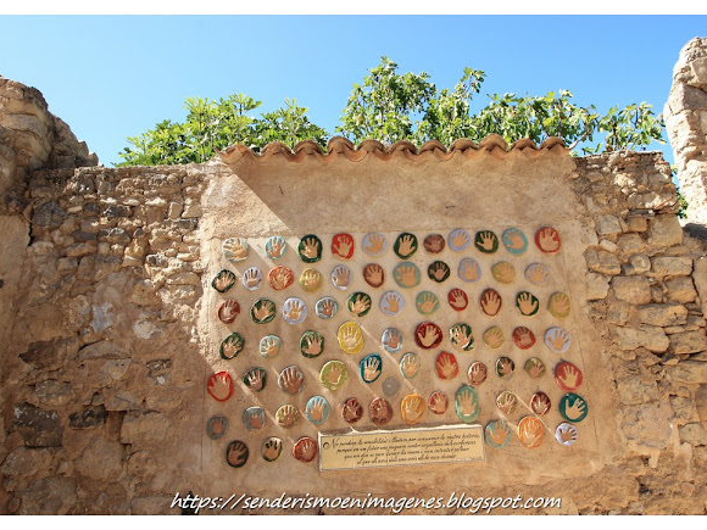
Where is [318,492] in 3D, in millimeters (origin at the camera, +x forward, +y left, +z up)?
(3474, 232, -1528)

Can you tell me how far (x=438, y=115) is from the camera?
9579 millimetres

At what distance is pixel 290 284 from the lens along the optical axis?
3.89 metres

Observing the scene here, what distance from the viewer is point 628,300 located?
3849mm

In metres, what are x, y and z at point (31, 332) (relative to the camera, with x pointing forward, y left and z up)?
(3.81, 2.34, -0.49)

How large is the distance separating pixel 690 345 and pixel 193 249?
3.78m

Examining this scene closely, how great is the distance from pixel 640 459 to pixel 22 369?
4.38m

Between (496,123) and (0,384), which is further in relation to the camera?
(496,123)

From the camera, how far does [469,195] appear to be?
411cm

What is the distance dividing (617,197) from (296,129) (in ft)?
20.6

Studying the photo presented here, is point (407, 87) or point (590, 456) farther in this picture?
point (407, 87)

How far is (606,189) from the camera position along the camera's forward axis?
13.5 ft

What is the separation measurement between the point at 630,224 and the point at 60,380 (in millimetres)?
4400

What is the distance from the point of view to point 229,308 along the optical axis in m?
3.81

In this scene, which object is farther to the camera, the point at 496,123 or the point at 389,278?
the point at 496,123

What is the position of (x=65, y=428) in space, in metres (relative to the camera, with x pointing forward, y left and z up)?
(3.62, 1.99, -1.13)

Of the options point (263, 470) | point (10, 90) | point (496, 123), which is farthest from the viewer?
point (496, 123)

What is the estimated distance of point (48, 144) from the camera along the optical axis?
4.44 metres

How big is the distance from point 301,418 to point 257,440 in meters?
0.33

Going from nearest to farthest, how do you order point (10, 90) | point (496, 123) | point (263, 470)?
point (263, 470) → point (10, 90) → point (496, 123)

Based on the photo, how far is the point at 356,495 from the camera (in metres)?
3.47

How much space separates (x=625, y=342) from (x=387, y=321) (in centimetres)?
177

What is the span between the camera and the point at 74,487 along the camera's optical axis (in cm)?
350
